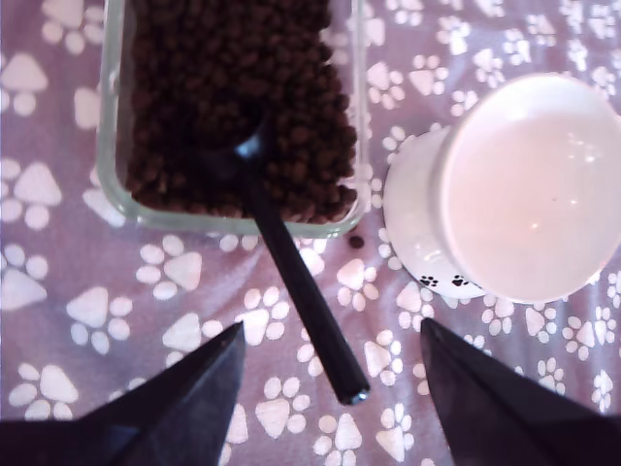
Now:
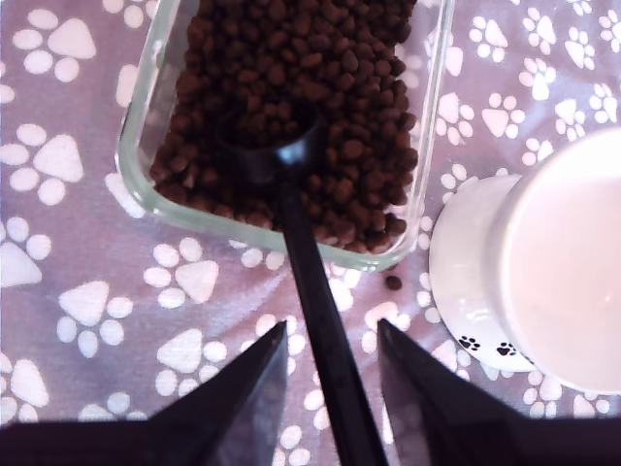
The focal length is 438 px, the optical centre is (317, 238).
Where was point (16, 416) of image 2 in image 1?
[51, 415]
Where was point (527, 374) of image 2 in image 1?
[482, 298]
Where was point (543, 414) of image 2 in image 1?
[501, 329]
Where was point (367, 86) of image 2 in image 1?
[302, 75]
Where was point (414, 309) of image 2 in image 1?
[378, 261]
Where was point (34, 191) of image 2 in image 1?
[21, 219]
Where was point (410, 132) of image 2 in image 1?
[347, 111]
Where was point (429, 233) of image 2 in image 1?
[380, 192]
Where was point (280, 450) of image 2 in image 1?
[284, 399]
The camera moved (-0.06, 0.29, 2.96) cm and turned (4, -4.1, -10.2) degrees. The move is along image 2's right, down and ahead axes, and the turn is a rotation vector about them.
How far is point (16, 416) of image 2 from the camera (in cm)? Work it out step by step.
Same point in image 1: (51, 415)
Lens distortion: small
Corrected for the turn = (51, 415) rotated by (-4, 4.1, 10.2) degrees = (57, 396)
Shift in x = 57 - 16 = 41 px
Pixels from centre = 57 - 317 = -260 px
Depth = (focal length * move right - pixels from centre * move ahead) / shift = (438 * (-0.06) - (-260) * 2.96) / 41 = (-26.28 - (-769.6)) / 41 = 743.32 / 41 = 18.1 cm
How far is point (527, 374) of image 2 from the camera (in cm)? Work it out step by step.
Same point in image 1: (482, 298)
Lens distortion: small
Corrected for the turn = (482, 298) rotated by (-4, 4.1, 10.2) degrees = (505, 364)
Shift in x = 505 - 527 = -22 px
Pixels from centre = 505 - 317 = 188 px
Depth = (focal length * move right - pixels from centre * move ahead) / shift = (438 * (-0.06) - 188 * 2.96) / (-22) = (-26.28 - 556.48) / (-22) = -582.76 / (-22) = 26.5 cm
